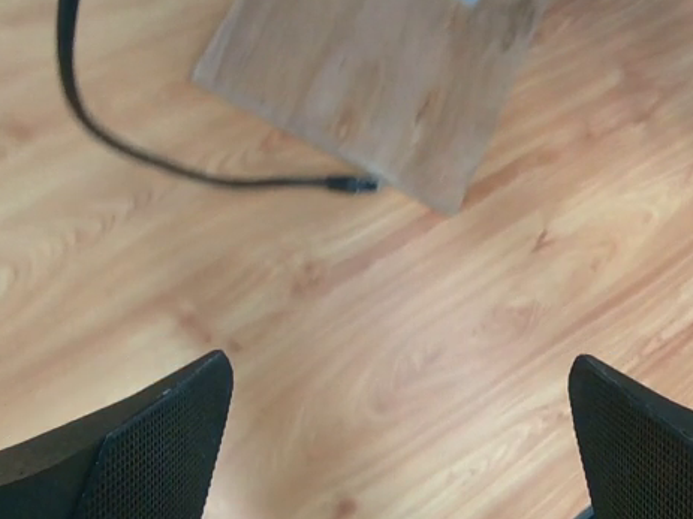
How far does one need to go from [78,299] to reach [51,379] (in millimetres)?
55

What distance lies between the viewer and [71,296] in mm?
412

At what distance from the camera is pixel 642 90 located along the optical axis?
0.52 metres

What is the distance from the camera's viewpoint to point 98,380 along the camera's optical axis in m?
0.41

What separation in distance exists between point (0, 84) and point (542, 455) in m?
0.48

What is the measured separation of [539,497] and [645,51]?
41.5 centimetres

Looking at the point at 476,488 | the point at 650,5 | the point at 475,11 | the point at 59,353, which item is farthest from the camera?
the point at 650,5

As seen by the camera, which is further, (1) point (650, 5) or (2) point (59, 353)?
(1) point (650, 5)

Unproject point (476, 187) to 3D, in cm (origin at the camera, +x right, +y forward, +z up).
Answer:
(10.8, 47.6, 5.9)

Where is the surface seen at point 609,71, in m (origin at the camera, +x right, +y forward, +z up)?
(0.241, 0.519, 0.173)

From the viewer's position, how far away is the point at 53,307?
1.342ft

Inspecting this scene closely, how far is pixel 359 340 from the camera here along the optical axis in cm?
43.8

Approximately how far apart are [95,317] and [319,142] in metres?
0.20

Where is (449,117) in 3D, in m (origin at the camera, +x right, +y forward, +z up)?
(0.084, 0.470, 0.114)

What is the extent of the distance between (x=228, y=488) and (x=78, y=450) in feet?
1.14

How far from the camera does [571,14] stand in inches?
20.56

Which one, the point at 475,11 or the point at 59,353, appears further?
the point at 475,11

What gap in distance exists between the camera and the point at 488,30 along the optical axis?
490mm

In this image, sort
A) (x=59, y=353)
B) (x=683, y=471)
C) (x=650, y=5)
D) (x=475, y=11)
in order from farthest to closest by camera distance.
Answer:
(x=650, y=5) > (x=475, y=11) > (x=59, y=353) > (x=683, y=471)

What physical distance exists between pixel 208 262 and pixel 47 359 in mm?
122

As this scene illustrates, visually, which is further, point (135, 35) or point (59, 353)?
point (135, 35)

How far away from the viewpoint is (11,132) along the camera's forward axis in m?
0.42

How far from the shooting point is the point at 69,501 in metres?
0.08
